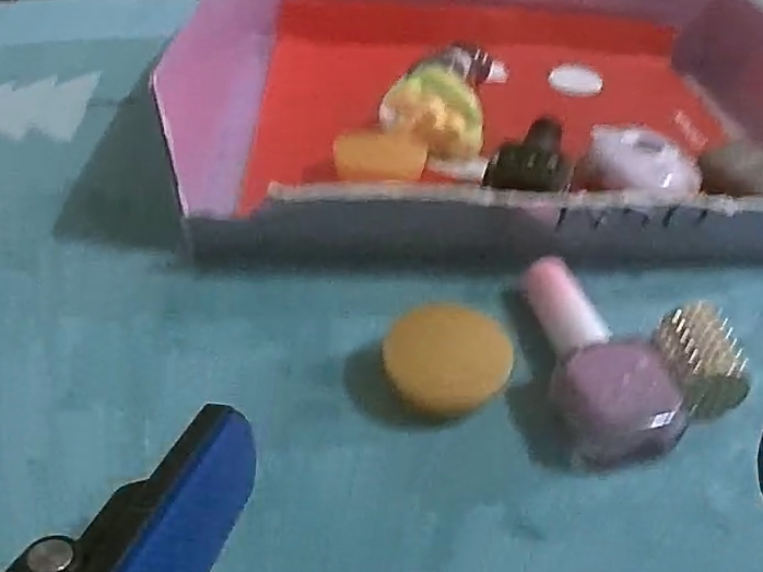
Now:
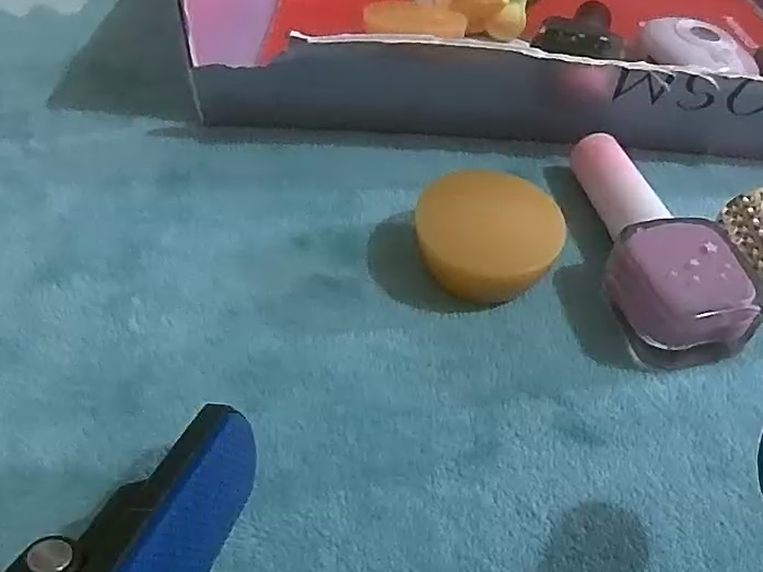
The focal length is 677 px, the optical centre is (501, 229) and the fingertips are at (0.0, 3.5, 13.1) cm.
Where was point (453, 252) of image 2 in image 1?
[418, 377]
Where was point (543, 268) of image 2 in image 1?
[496, 388]
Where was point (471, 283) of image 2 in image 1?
[434, 404]
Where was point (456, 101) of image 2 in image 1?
[418, 234]
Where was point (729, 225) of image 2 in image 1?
[660, 342]
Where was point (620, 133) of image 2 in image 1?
[568, 252]
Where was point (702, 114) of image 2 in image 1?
[641, 231]
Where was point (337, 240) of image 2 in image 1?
[316, 367]
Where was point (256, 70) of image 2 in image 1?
[239, 218]
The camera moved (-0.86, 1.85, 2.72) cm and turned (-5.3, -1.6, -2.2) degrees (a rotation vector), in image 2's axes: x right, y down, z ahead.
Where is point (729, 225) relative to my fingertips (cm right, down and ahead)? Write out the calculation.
Same point in image 1: (660, 342)
Lens distortion: small
Without the rotation = (660, 342) rotated by (5.3, 1.6, 2.2) degrees = (675, 285)
Disparity in y = 285 - 225 = 60 px
Pixels from centre = 285 - 229 = 56 px
Depth = (focal length * move down - pixels from centre * move ahead) / disparity = (677 * 1.85 - 56 * 2.72) / 60 = (1252.45 - 152.32) / 60 = 1100.13 / 60 = 18.3 cm
Right of the camera ~ 6.4 cm
Down from the camera ~ -0.1 cm
From the fingertips = (right, down, depth) - fingertips = (6.4, -0.1, 18.3) - (0.0, 3.5, 13.1) = (6.4, -3.6, 5.2) cm
Is that point where the fingertips would close? no
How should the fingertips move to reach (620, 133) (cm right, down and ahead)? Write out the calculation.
Same point in image 1: (568, 252)
Lens distortion: small
Without the rotation = (568, 252) rotated by (5.3, 1.6, 2.2) degrees = (587, 192)
Disparity in y = 192 - 133 = 59 px
Pixels from centre = 192 - 229 = -37 px
Depth = (focal length * move down - pixels from centre * move ahead) / disparity = (677 * 1.85 - (-37) * 2.72) / 59 = (1252.45 - (-100.64)) / 59 = 1353.09 / 59 = 22.9 cm
Right of the camera = (x - centre x) * depth / focal length = (620 - 501) * 22.9 / 677 = 4.0 cm
Down from the camera = (y - centre y) * depth / focal length = (133 - 229) * 22.9 / 677 = -3.2 cm
From the fingertips = (right, down, depth) - fingertips = (4.0, -3.2, 22.9) - (0.0, 3.5, 13.1) = (4.0, -6.7, 9.8) cm
Is that point where the fingertips would close? no
